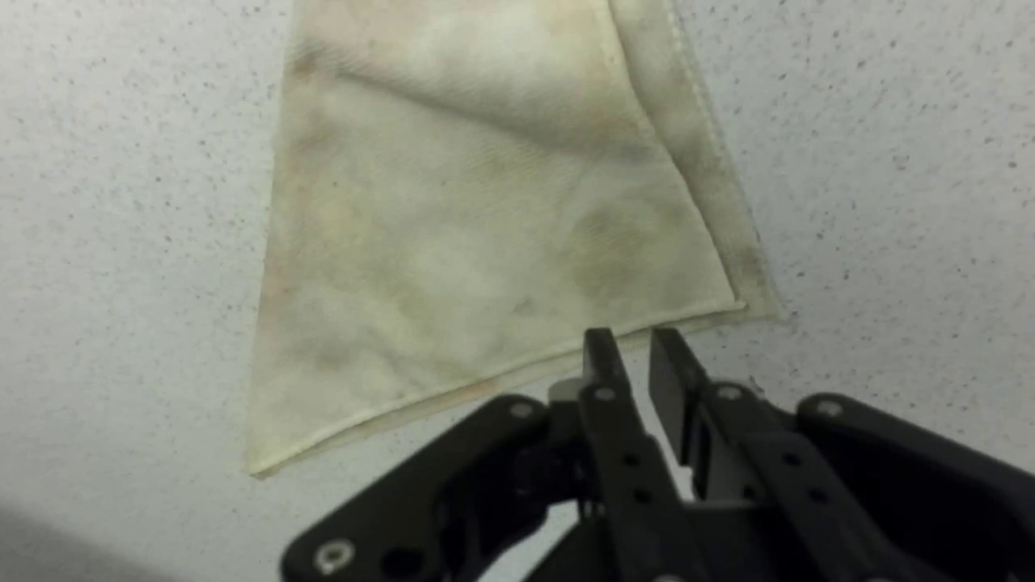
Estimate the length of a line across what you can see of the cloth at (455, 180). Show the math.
Physical span ~ 18.7 cm
Edge pixels: (268, 239), (705, 104)
Span in pixels = sqrt((705 - 268)**2 + (239 - 104)**2) = 457 px
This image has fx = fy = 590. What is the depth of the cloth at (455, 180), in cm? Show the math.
Depth = focal length * physical span / span in pixels = 590 * 18.7 / 457 = 24.1 cm
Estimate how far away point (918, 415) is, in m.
0.27
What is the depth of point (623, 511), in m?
0.09
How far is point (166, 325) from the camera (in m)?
0.29
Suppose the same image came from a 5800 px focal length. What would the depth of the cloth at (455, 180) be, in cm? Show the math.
Depth = focal length * physical span / span in pixels = 5800 * 18.7 / 457 = 237.3 cm
